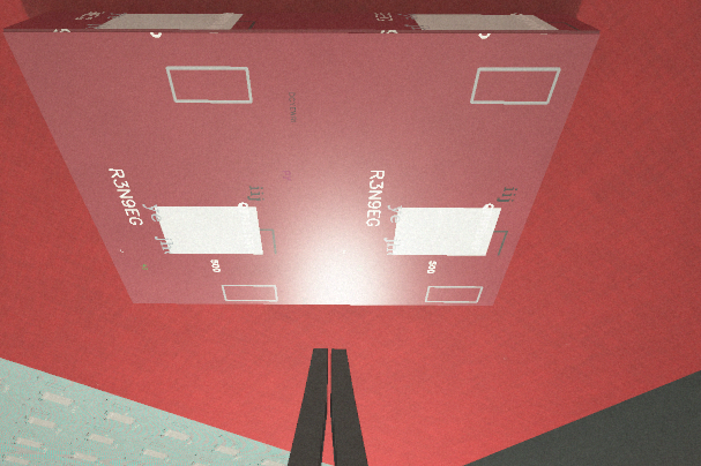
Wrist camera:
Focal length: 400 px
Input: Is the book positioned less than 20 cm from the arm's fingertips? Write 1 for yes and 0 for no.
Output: 1
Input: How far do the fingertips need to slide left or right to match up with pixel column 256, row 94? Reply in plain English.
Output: To be in line with pixel column 256, row 94, the fingertips should slide 3.2 cm to the left.
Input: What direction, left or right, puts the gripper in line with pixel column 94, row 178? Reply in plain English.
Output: Relative to my fingers, pixel column 94, row 178 is on my left.
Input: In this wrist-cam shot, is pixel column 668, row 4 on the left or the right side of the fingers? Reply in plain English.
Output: In this image, pixel column 668, row 4 sits on the gripper's right.
